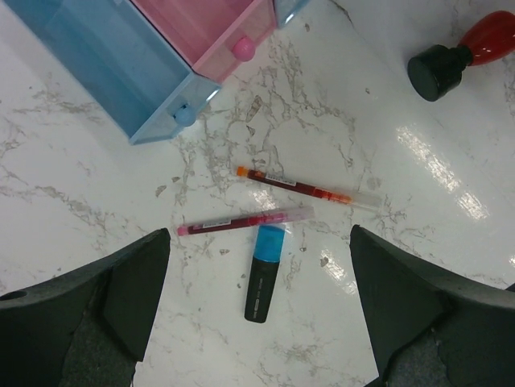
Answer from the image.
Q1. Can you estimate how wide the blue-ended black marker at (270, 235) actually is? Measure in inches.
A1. 1.0 in

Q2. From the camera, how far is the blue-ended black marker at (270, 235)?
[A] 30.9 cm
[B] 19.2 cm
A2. [A]

